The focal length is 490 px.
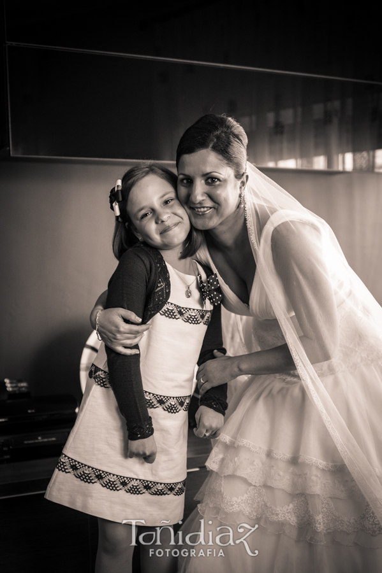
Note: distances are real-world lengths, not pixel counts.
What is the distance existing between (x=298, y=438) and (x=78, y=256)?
156 cm

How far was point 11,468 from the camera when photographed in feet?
6.64

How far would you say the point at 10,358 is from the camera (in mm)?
2373

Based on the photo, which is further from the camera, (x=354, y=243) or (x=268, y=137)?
(x=354, y=243)

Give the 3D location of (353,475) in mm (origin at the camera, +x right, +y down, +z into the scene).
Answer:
(355, 414, 1077)

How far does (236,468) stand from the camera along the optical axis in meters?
1.19

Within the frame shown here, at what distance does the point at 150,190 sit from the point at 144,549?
2.94 feet

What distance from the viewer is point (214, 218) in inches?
47.4

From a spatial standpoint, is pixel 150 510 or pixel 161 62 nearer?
pixel 150 510

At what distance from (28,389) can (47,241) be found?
702mm

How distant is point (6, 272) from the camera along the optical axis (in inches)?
91.8

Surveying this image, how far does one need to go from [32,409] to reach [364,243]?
2.08 meters

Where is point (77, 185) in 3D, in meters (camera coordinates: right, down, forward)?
(-0.55, -0.49, 2.39)

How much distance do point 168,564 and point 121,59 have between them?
172 cm

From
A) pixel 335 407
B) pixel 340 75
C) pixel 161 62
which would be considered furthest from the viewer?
pixel 340 75

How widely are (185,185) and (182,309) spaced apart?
1.00 ft

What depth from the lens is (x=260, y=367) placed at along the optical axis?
1.20m

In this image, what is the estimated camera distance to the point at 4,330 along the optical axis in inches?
92.5

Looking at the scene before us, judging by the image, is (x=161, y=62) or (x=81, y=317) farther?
(x=81, y=317)

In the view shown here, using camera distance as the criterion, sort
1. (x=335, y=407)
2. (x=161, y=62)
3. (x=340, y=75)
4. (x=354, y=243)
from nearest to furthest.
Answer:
(x=335, y=407) → (x=161, y=62) → (x=340, y=75) → (x=354, y=243)

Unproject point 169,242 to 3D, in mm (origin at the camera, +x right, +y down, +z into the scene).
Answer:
(-51, -107, 1189)

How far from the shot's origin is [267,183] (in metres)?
1.34

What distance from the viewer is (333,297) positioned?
113 centimetres
